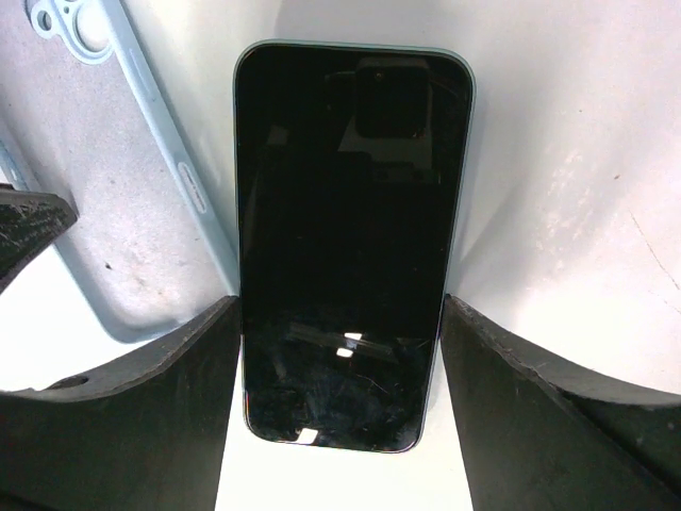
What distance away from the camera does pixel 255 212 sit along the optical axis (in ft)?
0.474

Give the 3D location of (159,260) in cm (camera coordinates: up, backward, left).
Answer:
(-0.2, -18.5, 8.0)

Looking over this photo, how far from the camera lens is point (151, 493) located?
3.21 inches

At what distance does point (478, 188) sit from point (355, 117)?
1.91 inches

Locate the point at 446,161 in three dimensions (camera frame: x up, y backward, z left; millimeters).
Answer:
(29, -129, -32)

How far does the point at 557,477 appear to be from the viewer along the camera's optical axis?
2.79 inches

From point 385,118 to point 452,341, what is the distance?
0.235ft

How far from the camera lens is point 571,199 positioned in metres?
0.136

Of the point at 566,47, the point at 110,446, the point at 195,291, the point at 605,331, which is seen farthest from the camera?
the point at 195,291

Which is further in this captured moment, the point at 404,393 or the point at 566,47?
the point at 404,393

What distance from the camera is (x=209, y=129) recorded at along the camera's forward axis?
0.524ft

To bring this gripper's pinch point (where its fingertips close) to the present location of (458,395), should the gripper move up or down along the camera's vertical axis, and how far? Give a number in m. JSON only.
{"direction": "down", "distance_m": 0.025}

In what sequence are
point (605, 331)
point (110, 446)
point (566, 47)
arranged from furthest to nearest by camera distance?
point (605, 331) > point (566, 47) > point (110, 446)

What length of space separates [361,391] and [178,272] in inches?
3.69

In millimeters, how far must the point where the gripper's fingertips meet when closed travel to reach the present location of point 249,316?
35

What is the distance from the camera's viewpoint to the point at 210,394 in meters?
0.112

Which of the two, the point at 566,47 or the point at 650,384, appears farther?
the point at 650,384

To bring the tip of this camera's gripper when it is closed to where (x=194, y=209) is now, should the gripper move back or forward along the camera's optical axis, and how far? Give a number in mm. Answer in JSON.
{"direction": "forward", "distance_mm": 23}

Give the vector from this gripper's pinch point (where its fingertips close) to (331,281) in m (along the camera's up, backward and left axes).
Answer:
(0.008, 0.001, 0.002)

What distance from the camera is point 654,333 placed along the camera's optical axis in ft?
0.468

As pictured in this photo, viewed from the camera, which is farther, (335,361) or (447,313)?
(335,361)

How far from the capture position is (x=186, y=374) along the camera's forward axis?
9.5 centimetres

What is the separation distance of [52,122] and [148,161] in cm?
4.6

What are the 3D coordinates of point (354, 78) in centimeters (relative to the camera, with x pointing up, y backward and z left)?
(5.2, -12.3, -0.4)

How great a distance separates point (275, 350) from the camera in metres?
0.163

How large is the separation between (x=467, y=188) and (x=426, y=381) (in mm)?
72

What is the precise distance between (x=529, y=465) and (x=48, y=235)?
0.189m
